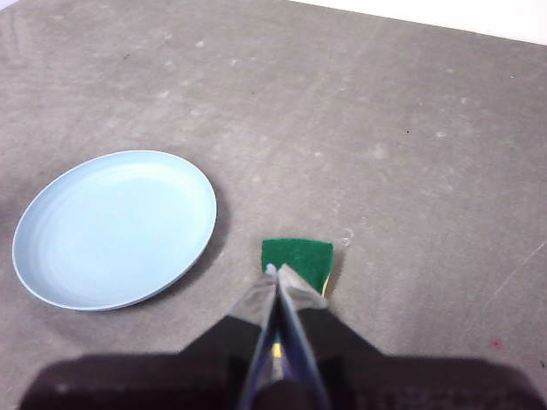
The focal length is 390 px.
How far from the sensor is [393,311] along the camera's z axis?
360 millimetres

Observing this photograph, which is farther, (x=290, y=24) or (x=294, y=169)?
(x=290, y=24)

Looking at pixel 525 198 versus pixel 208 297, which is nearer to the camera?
pixel 208 297

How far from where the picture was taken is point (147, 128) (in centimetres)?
53.6

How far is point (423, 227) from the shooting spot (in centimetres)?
41.6

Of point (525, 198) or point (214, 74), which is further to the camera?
point (214, 74)

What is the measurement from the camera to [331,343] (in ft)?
0.275

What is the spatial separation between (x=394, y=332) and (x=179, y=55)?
0.532m

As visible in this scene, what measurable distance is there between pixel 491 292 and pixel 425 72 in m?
0.357

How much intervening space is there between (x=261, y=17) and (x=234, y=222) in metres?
0.458

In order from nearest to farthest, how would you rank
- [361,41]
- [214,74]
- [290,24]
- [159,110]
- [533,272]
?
[533,272] → [159,110] → [214,74] → [361,41] → [290,24]

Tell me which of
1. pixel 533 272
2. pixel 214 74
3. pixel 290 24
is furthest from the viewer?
pixel 290 24

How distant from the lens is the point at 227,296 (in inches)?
14.87

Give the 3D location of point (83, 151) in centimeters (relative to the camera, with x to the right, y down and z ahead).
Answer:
(-24.4, -6.9, 51.2)

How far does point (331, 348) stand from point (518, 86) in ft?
2.025

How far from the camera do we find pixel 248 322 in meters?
0.093

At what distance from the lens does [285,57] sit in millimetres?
632

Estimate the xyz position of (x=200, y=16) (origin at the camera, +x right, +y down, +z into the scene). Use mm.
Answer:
(-134, -348, 729)

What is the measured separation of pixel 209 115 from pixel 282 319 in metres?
0.471

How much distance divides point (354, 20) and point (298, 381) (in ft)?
2.366

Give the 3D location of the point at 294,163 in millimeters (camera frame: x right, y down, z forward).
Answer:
(26, -51, 484)

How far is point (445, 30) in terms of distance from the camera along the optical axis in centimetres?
66.6

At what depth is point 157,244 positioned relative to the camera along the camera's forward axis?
41.2cm
